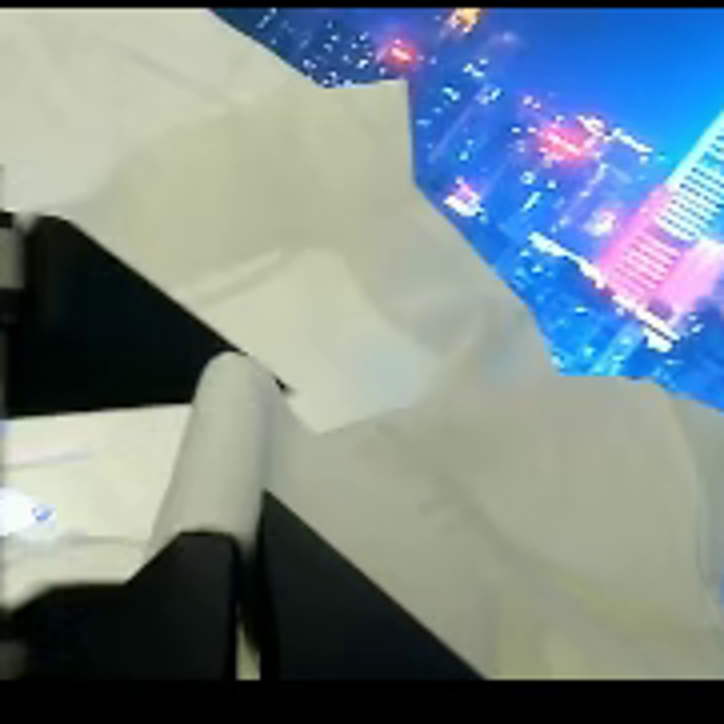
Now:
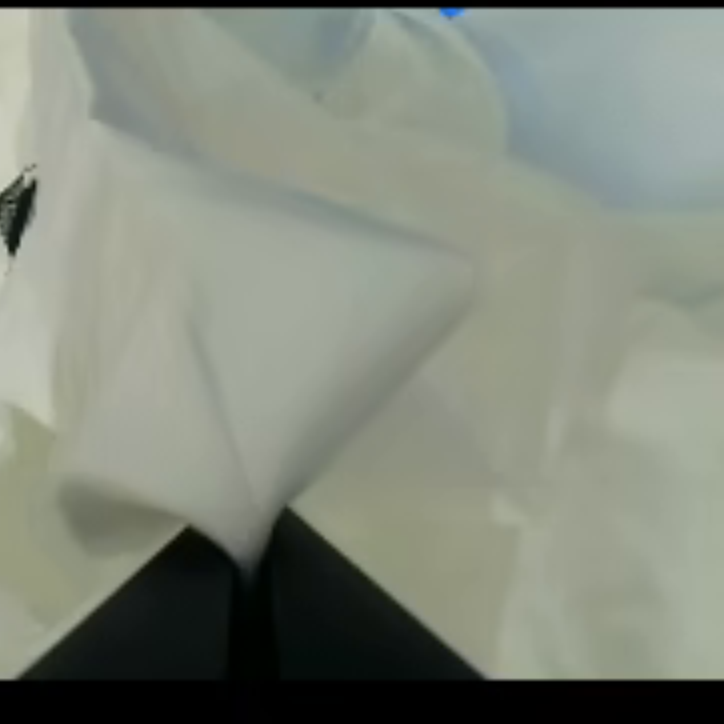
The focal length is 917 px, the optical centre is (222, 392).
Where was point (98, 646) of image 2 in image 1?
on the gripper
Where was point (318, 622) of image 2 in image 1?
on the gripper
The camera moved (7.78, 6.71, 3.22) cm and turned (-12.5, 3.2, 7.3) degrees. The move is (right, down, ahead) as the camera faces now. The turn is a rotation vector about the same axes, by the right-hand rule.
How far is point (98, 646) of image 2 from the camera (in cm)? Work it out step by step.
In image 1: it moves with the camera, so can't triangulate
Depth ≈ 13.7 cm
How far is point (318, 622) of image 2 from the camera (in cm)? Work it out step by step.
In image 1: it moves with the camera, so can't triangulate
Depth ≈ 13.6 cm
